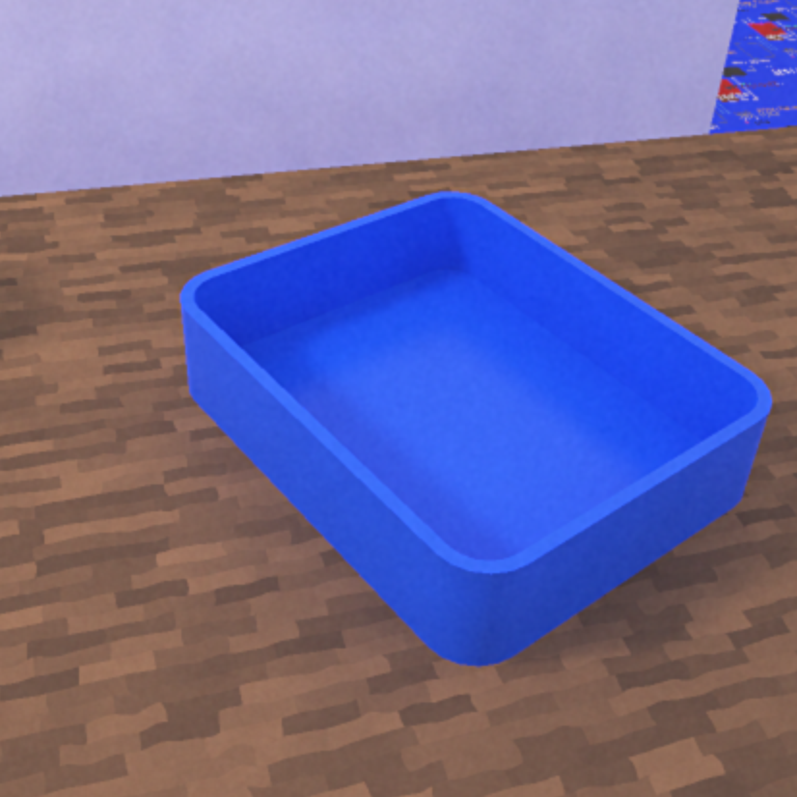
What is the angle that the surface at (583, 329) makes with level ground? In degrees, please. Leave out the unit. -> 90
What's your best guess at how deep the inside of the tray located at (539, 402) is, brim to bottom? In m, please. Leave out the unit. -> 0.052
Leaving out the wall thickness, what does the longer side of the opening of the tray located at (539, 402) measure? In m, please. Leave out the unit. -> 0.239
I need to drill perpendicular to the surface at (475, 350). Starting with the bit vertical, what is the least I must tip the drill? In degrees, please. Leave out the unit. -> 0
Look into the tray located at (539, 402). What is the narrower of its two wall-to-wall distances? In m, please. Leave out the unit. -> 0.190
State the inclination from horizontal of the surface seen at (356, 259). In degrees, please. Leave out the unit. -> 90
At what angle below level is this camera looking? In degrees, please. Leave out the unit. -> 40
